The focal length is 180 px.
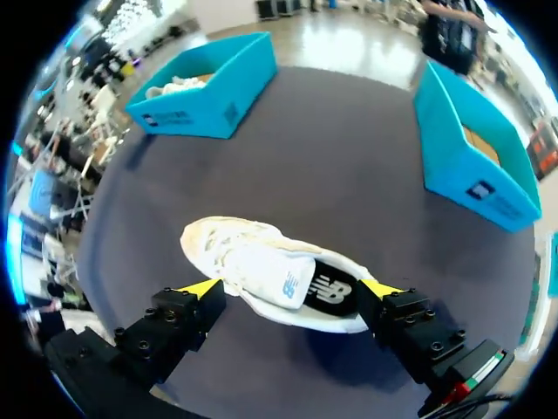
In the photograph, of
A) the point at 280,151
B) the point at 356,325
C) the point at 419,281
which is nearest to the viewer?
the point at 356,325

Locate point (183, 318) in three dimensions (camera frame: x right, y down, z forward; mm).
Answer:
(-47, 45, 61)

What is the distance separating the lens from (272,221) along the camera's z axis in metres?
0.293

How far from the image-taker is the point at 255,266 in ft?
0.615

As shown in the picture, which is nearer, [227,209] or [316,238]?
[316,238]

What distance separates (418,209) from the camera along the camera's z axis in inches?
10.70

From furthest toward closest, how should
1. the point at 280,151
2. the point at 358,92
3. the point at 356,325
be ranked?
the point at 358,92, the point at 280,151, the point at 356,325

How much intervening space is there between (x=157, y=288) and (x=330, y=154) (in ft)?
1.412

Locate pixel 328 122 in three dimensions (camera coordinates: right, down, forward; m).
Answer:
(0.077, -0.192, 0.344)

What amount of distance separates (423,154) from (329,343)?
39.7 centimetres

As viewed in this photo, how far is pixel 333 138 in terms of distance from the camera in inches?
12.99

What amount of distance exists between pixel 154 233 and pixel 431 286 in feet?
1.785

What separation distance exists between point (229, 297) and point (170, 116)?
405 millimetres

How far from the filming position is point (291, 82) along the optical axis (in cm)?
40.2

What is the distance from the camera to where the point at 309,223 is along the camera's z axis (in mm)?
286

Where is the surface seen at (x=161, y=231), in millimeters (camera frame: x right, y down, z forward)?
(-269, 36, 312)

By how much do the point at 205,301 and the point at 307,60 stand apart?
2.180 ft

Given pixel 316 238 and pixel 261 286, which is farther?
pixel 316 238

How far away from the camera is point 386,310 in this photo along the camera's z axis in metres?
0.072

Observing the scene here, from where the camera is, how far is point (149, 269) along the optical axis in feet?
0.950

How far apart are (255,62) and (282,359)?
1.966ft

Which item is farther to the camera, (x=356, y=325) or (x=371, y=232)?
(x=371, y=232)

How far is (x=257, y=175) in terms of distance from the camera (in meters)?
0.321
